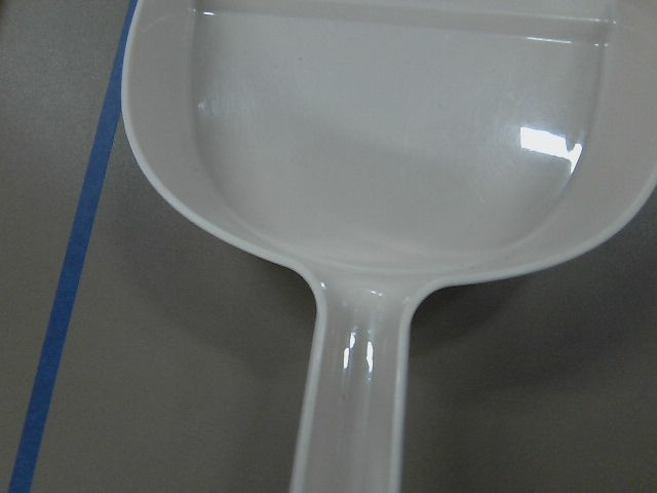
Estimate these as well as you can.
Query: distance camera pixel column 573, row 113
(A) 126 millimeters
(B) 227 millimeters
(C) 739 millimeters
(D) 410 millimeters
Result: B
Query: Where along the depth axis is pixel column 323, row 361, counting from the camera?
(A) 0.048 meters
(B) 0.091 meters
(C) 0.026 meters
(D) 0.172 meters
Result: D
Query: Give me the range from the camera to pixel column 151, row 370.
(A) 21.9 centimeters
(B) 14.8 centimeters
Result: A
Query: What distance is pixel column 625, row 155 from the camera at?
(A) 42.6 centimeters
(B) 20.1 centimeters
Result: B
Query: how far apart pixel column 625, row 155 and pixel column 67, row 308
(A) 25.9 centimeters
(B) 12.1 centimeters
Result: A
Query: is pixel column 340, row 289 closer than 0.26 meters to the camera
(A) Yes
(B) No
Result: A
